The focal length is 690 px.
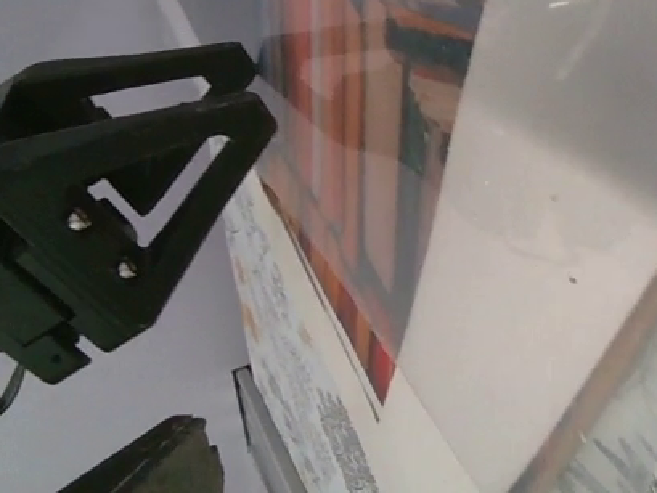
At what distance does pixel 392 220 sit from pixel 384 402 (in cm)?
7.3

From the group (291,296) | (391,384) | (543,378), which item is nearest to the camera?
(543,378)

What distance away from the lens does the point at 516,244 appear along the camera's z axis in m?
0.120

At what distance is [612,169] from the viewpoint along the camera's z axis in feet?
0.294

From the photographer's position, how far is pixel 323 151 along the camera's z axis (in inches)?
8.49

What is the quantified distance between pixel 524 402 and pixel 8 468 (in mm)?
558

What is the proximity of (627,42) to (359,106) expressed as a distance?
102 millimetres

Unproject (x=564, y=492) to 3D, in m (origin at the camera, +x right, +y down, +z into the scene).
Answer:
(0.048, 0.050, 0.137)

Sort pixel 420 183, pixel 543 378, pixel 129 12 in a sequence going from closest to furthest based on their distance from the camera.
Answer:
pixel 543 378 → pixel 420 183 → pixel 129 12

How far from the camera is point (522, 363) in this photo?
0.130 m

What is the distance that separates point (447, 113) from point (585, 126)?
0.043m

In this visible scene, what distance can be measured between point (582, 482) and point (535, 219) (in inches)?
2.18

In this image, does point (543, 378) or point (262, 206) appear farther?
point (262, 206)

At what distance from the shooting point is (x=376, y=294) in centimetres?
20.4

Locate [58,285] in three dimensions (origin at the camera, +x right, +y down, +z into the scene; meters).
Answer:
(-0.077, 0.011, 0.214)

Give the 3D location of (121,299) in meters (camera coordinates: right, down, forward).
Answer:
(-0.061, 0.016, 0.221)

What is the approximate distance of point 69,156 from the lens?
0.662 feet

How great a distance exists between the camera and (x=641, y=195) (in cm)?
8.5

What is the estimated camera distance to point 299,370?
0.367m

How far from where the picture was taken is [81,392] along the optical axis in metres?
0.581

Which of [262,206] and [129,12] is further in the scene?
[129,12]

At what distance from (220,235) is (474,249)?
434 millimetres

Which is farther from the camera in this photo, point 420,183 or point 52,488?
point 52,488
